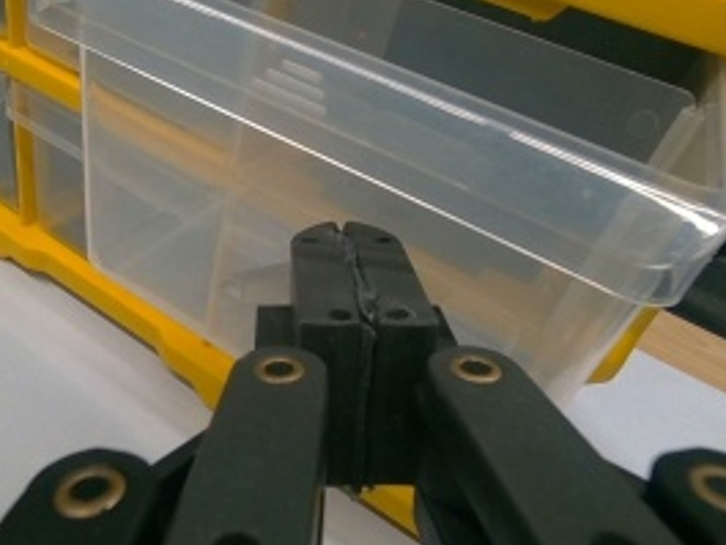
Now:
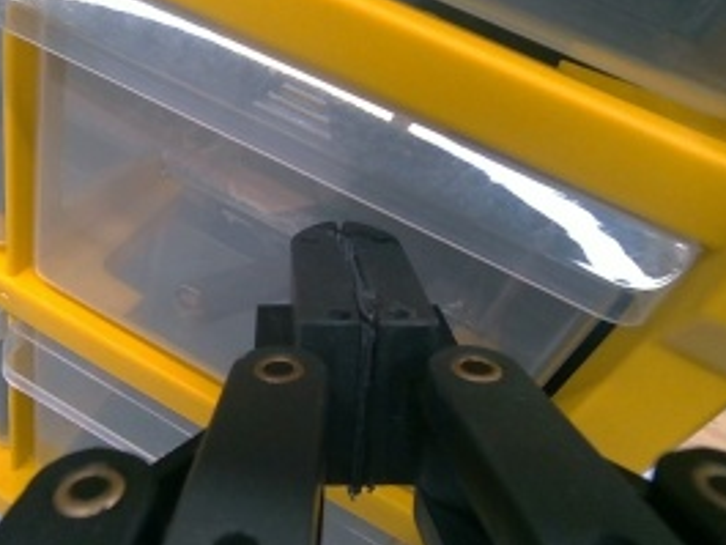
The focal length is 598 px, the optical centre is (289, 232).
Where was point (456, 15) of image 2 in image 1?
out of view
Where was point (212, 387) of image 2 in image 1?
hidden
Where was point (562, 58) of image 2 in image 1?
out of view
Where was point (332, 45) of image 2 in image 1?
out of view
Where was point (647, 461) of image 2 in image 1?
on the gripper
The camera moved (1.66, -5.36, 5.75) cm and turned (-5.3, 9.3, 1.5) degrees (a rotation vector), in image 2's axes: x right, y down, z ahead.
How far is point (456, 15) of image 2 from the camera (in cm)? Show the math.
In image 1: out of view, so can't triangulate
Estimated depth ≈ 8.5 cm
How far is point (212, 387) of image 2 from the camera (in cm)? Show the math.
In image 1: hidden, so can't triangulate
Estimated depth ≈ 14.1 cm
